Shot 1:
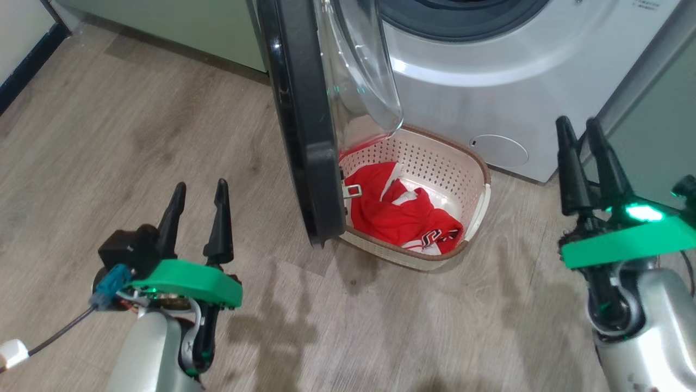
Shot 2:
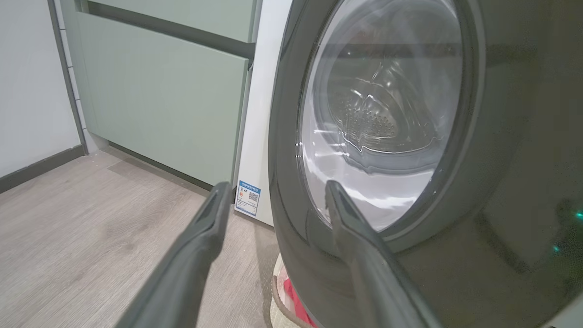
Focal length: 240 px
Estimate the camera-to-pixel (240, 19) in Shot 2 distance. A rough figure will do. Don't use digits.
Forty-six centimetres
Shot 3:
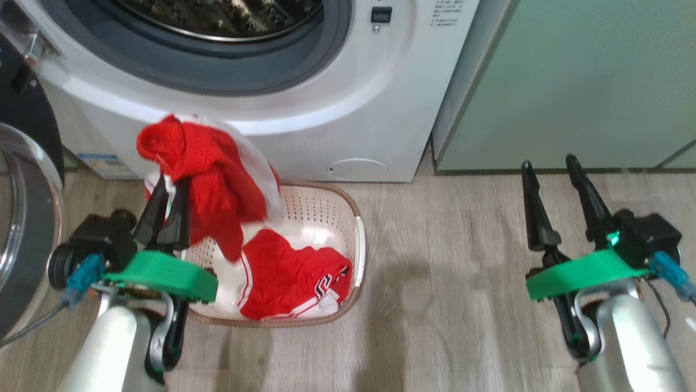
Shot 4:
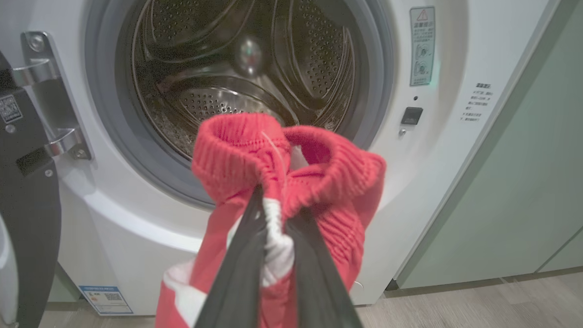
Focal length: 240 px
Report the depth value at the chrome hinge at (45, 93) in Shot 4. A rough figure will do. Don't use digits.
Twenty-three centimetres
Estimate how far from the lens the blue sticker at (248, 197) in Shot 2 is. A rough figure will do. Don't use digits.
Seventy centimetres
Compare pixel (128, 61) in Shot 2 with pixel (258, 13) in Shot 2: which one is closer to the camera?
Pixel (258, 13) in Shot 2
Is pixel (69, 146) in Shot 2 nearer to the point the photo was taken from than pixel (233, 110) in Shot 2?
No
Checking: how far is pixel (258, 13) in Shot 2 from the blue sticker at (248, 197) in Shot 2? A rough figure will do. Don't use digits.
Forty-seven centimetres
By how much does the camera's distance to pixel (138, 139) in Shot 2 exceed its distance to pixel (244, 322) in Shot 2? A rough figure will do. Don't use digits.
Twenty-two centimetres
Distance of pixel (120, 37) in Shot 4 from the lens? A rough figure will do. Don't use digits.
Twenty-two centimetres
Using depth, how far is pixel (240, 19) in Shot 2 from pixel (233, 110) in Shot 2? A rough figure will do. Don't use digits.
Nineteen centimetres
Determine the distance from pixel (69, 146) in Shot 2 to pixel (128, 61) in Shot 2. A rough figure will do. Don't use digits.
Forty-five centimetres
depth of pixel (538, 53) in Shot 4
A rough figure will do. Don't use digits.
Twenty-seven centimetres
